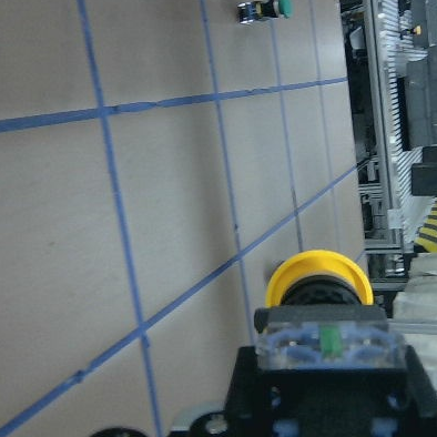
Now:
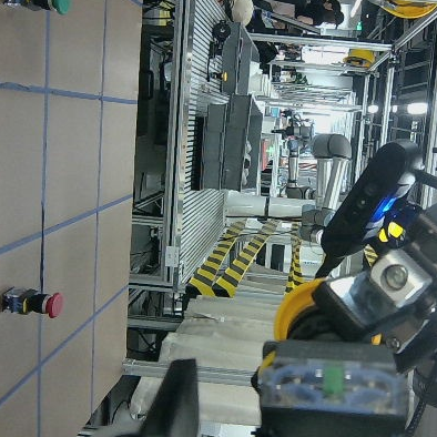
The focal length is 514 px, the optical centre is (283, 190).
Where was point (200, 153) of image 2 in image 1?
[405, 113]
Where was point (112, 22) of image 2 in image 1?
[317, 10]
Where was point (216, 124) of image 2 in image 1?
[418, 81]
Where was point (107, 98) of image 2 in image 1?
[323, 81]
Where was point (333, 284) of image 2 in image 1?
moved
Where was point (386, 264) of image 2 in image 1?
moved
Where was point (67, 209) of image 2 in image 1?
[309, 188]
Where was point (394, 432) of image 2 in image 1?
on the gripper
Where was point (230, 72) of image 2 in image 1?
[421, 24]
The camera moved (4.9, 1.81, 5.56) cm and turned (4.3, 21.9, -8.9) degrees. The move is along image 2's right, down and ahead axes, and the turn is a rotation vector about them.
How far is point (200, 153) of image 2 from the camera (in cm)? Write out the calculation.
In image 1: (405, 113)
Lens distortion: small
Corrected for the turn = (405, 113) rotated by (-4.3, -21.9, 8.9) degrees = (213, 158)
Parallax in x = 213 − 200 = 13 px
Pixels from centre = 213 − 283 = -70 px
Depth = (focal length × move right − pixels from centre × move ahead) ÷ parallax = (514 × 4.9 − (-70) × 5.56) ÷ 13 = (2518.6 − (-389.2)) ÷ 13 = 2907.8 ÷ 13 = 223.7 cm
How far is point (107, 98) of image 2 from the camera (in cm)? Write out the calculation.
In image 1: (323, 81)
Lens distortion: small
Corrected for the turn = (323, 81) rotated by (-4.3, -21.9, 8.9) degrees = (137, 110)
Parallax in x = 137 − 107 = 30 px
Pixels from centre = 137 − 283 = -146 px
Depth = (focal length × move right − pixels from centre × move ahead) ÷ parallax = (514 × 4.9 − (-146) × 5.56) ÷ 30 = (2518.6 − (-811.76)) ÷ 30 = 3330.36 ÷ 30 = 111.0 cm
